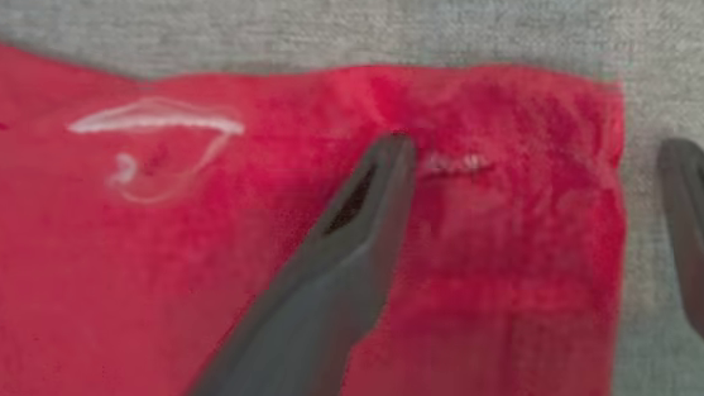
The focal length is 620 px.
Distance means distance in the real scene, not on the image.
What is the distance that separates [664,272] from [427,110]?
50 mm

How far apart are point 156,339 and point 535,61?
0.266ft

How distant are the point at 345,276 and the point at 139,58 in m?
0.06

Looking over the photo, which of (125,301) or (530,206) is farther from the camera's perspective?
(125,301)

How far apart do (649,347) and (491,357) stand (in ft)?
0.09

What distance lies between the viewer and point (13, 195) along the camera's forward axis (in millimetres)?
121

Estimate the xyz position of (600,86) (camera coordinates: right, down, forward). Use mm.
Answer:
(40, -18, 95)

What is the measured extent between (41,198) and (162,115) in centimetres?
2.6

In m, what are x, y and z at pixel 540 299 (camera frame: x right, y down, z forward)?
(0.031, 0.017, 0.105)

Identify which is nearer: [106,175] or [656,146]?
[656,146]

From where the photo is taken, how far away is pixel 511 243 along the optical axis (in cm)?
10.3

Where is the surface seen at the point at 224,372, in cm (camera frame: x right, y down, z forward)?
(-1.2, 1.7, 7.2)

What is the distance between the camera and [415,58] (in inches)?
4.06

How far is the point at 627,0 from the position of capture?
0.09m

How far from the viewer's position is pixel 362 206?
0.294ft

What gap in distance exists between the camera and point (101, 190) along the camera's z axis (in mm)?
118

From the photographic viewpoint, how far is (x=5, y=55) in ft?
0.39

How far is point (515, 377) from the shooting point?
111 millimetres

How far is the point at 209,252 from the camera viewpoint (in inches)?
4.59

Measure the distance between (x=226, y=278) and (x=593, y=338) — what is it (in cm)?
6.3
